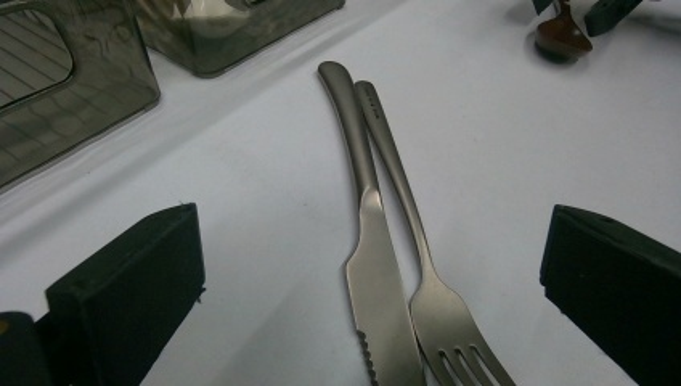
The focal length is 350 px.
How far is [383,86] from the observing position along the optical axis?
0.217m

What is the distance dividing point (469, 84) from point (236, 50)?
5.88 inches

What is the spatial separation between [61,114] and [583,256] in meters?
0.189

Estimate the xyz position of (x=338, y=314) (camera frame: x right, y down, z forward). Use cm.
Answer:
(0.0, 4.4, 12.5)

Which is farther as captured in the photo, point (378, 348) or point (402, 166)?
point (402, 166)

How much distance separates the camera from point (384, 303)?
5.00 inches

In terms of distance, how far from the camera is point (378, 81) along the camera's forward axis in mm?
220

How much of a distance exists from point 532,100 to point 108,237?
246 millimetres

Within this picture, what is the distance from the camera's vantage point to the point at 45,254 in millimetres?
127

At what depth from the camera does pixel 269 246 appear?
0.139 metres

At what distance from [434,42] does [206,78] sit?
166 millimetres

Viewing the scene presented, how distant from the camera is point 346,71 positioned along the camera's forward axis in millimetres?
214

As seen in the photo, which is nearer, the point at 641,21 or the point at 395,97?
the point at 395,97

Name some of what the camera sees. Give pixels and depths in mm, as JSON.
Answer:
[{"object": "matte steel knife", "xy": [378, 266], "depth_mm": 136}, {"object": "matte steel fork", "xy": [426, 282], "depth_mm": 136}]

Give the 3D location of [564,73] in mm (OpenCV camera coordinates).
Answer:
(165, -87, 252)

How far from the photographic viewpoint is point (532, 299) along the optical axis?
13.6 cm

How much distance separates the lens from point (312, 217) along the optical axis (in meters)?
0.149

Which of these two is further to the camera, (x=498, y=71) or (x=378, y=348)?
(x=498, y=71)
